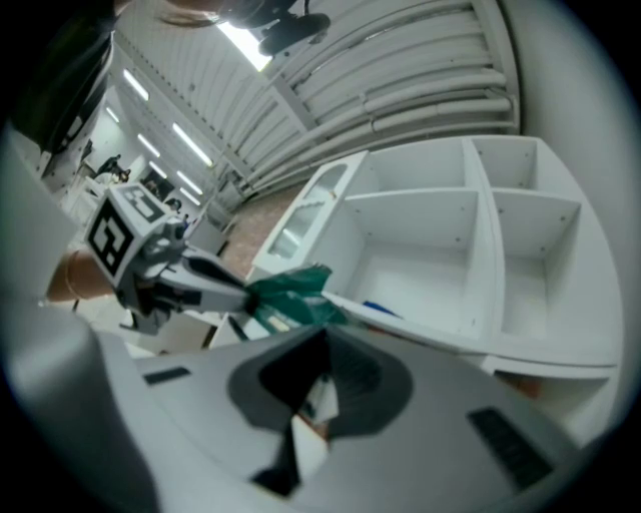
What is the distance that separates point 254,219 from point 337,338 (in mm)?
2279

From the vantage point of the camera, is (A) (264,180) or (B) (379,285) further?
(A) (264,180)

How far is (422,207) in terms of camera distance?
0.347 meters

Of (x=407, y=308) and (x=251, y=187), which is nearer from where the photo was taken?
(x=407, y=308)

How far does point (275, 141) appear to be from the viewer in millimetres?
1913

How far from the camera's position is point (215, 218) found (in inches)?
113.88

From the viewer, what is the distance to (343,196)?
0.485 m

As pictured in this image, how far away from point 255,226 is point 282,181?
816mm

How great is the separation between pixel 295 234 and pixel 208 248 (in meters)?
2.321

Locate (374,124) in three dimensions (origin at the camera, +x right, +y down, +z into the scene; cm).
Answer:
(37.9, -96.3, 90.6)

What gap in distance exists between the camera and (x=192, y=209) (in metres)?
4.528

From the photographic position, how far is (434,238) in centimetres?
41.0

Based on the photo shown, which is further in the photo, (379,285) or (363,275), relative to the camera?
(363,275)

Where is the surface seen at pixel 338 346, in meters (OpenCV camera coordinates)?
(0.009, 0.063, 0.091)

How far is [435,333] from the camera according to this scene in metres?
0.187

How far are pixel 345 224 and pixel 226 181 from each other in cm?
390.7

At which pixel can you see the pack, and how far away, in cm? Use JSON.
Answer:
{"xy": [291, 296], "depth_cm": 14.6}

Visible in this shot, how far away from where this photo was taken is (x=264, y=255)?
53.6 cm
